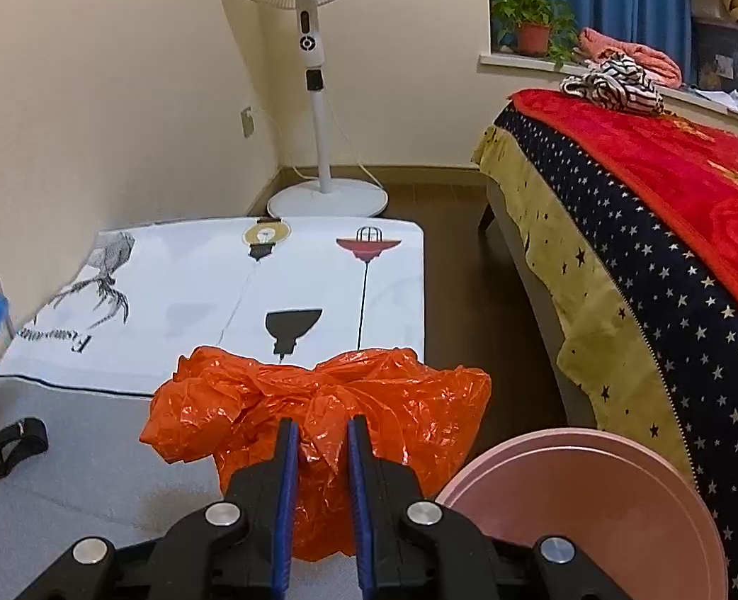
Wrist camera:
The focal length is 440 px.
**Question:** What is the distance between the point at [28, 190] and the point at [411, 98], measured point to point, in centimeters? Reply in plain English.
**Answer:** Between the point at [28, 190] and the point at [411, 98], the distance is 126.3 centimeters.

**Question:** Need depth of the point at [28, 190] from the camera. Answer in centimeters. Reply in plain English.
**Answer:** The distance from the camera to the point at [28, 190] is 42.0 centimeters.

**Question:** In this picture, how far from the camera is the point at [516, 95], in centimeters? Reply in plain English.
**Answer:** The z-distance from the camera to the point at [516, 95] is 92.8 centimeters.

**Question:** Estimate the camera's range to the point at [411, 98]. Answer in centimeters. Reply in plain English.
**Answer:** The camera is separated from the point at [411, 98] by 139.4 centimeters.

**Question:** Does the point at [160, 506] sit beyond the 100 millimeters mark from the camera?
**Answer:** Yes.

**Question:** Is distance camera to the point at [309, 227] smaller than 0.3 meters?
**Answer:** No.

